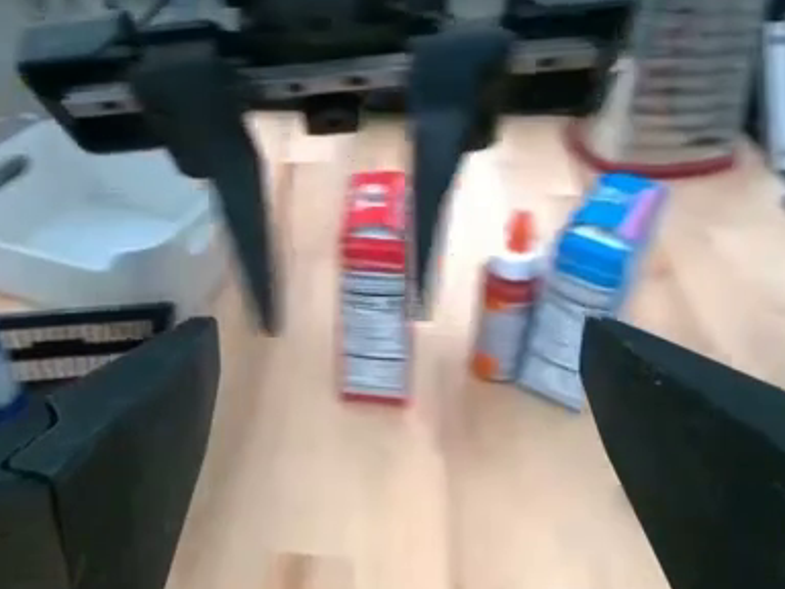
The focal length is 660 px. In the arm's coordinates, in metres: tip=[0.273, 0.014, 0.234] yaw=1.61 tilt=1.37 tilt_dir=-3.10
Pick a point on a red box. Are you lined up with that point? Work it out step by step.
Red box: pixel (373, 232)
Going straight down, the gripper lands: below the picture
Offset right in the picture ≈ 0.002 m
Offset up in the picture ≈ 0.210 m
Picture right, in the arm's axes = (cos(yaw), sin(yaw)) = (cos(1.61), sin(1.61)) = (-0.039, 0.999)
Picture up, in the arm's axes = (-sin(yaw), cos(yaw)) = (-0.999, -0.039)
Move = offset right × picture right + offset up × picture up = 0.002 × (-0.039, 0.999) + 0.210 × (-0.999, -0.039) = (-0.210, -0.006) m
Goal = tip + move = (0.273, 0.014) + (-0.210, -0.006) = (0.063, 0.008) m
Length of the move = √((-0.210)² + (-0.006)²) = 0.210 m
Lined up (within 0.02 m)? 0.210 ≥ 0.02, so no
